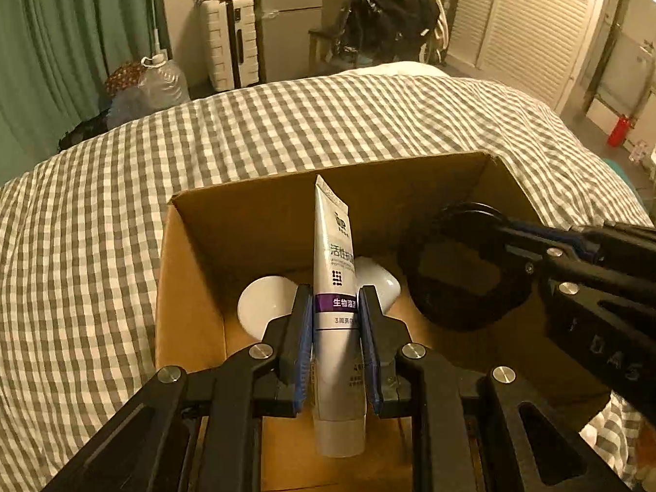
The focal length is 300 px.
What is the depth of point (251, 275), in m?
0.23
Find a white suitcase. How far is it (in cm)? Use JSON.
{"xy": [227, 42], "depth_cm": 137.0}
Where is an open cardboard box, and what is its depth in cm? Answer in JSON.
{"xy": [269, 198], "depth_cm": 17.0}
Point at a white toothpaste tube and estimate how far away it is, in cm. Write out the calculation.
Position in the image: (334, 271)
Edge pixels: (313, 316), (357, 316)
Span in the image = 357 - 313 = 44 px
Actual span ≈ 1.7 cm
Depth = focal length × actual span / span in the image = 300 × 1.7 / 44 = 11.6 cm
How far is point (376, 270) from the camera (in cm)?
22.4
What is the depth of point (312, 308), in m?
0.11
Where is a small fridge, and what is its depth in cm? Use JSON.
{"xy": [288, 17], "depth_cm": 147.0}
